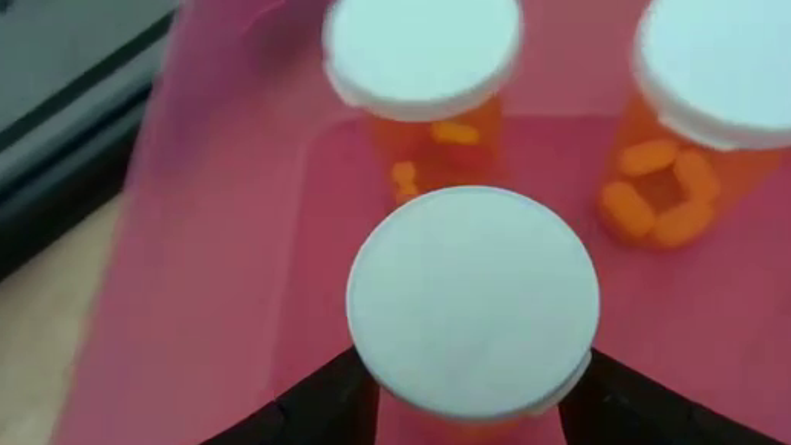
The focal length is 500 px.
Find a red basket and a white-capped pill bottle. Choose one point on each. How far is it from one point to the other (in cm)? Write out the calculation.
Red basket: pixel (224, 274), depth ≈ 16.0 cm
White-capped pill bottle: pixel (475, 302), depth ≈ 7.6 cm
Gap in the image plane ≈ 7.3 cm
Depth gap = 16.0 - 7.6 = 8.4 cm
Total distance = √(gap in the image plane² + depth gap²) = √(7.3² + 8.4²) = 11.1 cm
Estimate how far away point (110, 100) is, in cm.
18.3
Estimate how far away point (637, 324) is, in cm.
14.4
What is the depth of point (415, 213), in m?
0.083
